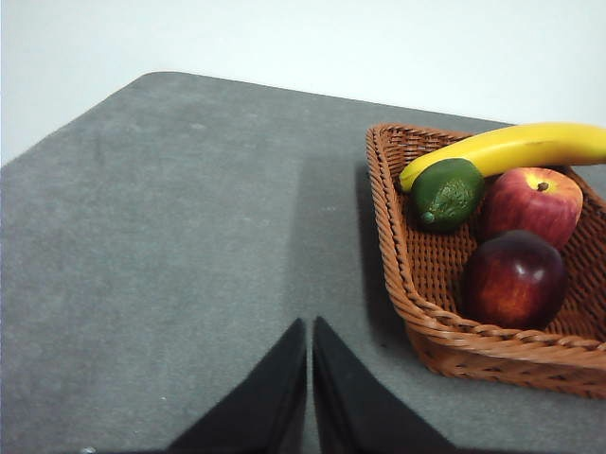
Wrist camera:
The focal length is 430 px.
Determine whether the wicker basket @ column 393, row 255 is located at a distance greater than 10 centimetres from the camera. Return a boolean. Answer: True
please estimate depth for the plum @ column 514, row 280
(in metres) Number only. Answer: 0.26
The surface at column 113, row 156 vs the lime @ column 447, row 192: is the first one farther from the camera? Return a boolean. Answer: True
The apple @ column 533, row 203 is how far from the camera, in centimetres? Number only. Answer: 32
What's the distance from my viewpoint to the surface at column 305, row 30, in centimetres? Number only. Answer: 66
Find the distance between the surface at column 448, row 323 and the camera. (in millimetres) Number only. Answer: 213
